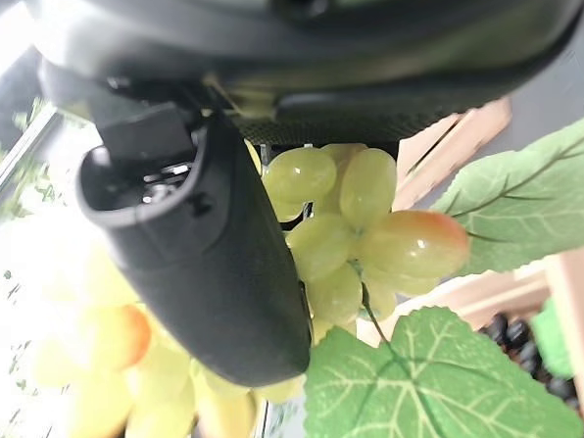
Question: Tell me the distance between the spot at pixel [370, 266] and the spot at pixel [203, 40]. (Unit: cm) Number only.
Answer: 8.4

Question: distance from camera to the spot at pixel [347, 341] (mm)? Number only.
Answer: 91

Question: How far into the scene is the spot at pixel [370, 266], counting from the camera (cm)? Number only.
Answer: 10.4

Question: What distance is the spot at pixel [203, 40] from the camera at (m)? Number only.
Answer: 0.045

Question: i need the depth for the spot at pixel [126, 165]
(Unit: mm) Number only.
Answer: 59

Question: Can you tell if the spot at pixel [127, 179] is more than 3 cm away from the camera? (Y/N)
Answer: Y

